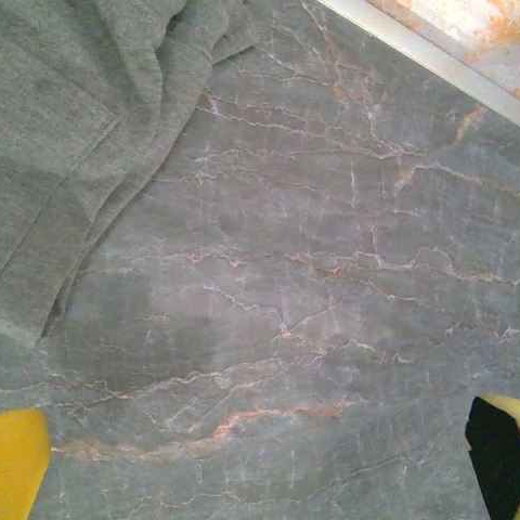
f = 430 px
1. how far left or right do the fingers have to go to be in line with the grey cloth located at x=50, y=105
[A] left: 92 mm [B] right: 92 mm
A
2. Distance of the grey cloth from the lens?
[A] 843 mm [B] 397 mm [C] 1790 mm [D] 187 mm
D
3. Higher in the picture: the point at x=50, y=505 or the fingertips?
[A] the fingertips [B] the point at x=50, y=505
A
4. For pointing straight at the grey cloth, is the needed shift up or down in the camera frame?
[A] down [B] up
B
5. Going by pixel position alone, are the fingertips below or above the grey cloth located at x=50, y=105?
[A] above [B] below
B
